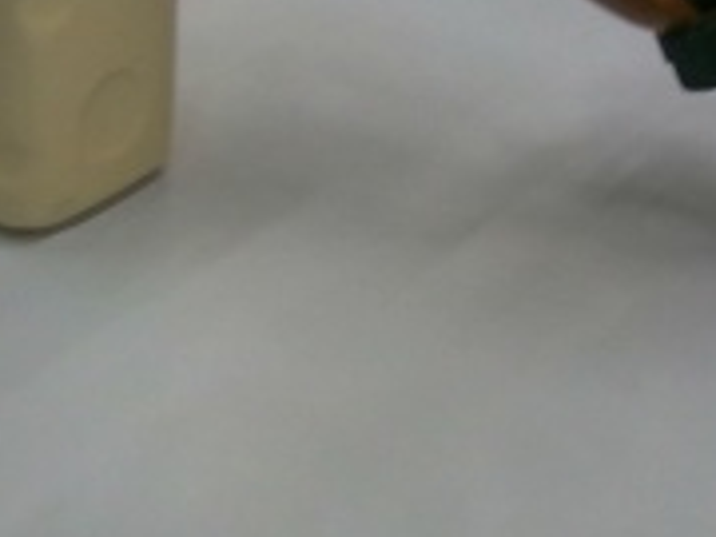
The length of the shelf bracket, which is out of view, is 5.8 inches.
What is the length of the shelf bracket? The shelf bracket is 5.8 inches long.
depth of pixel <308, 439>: 10.1 inches
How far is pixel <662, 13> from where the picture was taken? 11.1 inches
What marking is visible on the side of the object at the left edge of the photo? A faint rounded outline
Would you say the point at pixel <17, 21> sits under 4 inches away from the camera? no
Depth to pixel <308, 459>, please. 9.9 inches
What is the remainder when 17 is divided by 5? The remainder is 2.
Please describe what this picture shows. The picture shows a blurry, pale grey surface with a cream-coloured object partly visible at the upper left and a small part of a brown and dark green object at the upper right.
